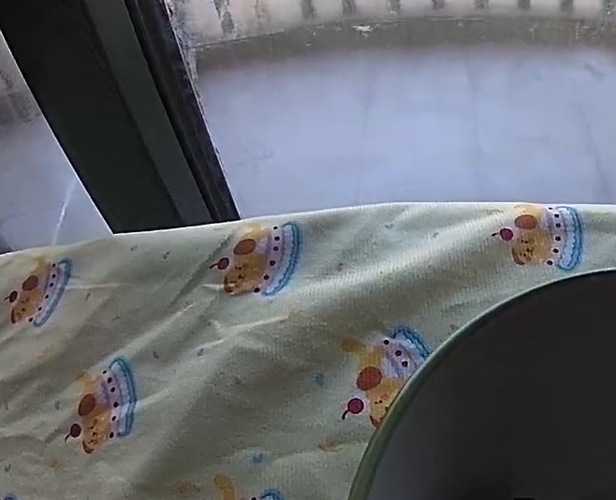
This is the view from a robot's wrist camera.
Query: Let me know the depth of the point at x=155, y=434. In centimetres, please. Number only.
Result: 19.8
Query: Let me know the depth of the tabletop located at x=84, y=459. In centimetres, please. Number only.
Result: 20.0
Query: Let me know the depth of the point at x=32, y=138. In centimetres, please. Number only.
Result: 183.0
Query: Let me know the depth of the point at x=103, y=460. In centimetres, please. Number only.
Result: 19.6
